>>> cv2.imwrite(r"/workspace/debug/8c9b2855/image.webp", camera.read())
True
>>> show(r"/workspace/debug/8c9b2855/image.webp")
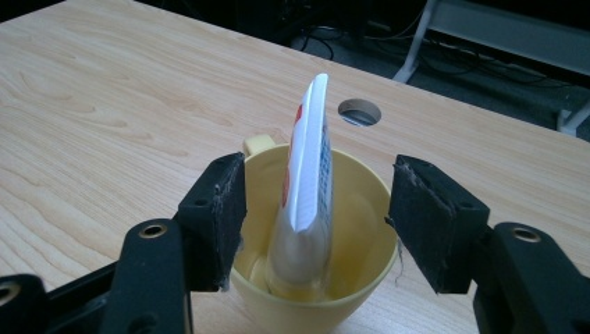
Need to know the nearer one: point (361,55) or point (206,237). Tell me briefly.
Point (206,237), it seems.
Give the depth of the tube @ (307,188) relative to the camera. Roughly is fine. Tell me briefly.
7 cm.
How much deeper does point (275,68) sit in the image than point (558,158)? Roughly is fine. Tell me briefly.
Roughly 9 cm farther from the camera.
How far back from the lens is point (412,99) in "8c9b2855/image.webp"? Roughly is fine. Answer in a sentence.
Point (412,99) in "8c9b2855/image.webp" sits about 37 cm away.
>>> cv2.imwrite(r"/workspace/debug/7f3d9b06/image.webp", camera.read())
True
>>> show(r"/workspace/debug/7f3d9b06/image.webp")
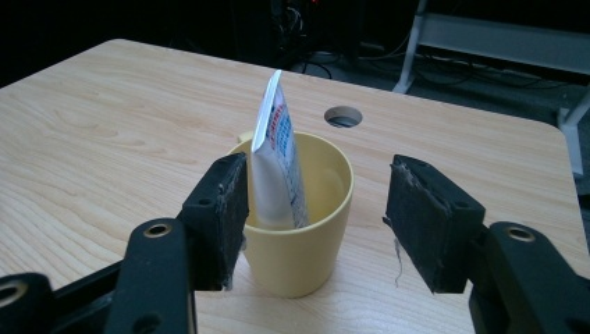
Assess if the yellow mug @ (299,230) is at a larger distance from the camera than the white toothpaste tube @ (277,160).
Yes
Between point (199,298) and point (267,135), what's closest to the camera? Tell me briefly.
Point (267,135), by the look of it.
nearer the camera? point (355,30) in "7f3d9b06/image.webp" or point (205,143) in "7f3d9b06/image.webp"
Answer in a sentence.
It looks like point (205,143) in "7f3d9b06/image.webp" is nearer.
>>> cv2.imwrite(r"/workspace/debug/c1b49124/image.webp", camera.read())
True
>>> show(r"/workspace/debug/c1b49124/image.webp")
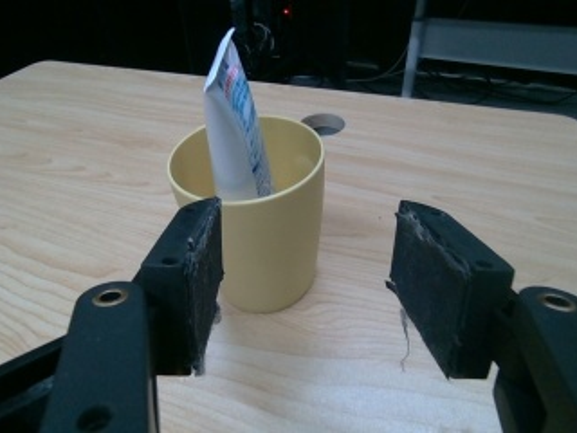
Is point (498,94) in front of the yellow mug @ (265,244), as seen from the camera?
No
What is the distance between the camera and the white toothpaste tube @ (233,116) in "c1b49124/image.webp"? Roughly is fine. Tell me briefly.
16 cm, roughly.
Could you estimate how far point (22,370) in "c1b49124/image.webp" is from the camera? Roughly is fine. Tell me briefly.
Roughly 6 cm from the viewpoint.
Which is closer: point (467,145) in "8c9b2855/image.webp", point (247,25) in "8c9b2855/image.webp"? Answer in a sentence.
I'd say point (467,145) in "8c9b2855/image.webp".
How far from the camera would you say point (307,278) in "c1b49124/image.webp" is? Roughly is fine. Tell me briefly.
25 cm, roughly.
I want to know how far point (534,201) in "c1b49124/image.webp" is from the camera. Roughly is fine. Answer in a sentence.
Point (534,201) in "c1b49124/image.webp" sits about 31 cm away.
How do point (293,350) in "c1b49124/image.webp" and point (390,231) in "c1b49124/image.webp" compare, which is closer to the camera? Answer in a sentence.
Point (293,350) in "c1b49124/image.webp" is nearer the lens.
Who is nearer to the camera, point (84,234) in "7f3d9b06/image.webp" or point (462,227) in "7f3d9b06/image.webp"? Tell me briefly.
Point (462,227) in "7f3d9b06/image.webp", it seems.
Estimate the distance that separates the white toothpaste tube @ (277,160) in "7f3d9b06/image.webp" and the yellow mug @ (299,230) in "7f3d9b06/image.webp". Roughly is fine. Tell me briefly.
roughly 4 cm
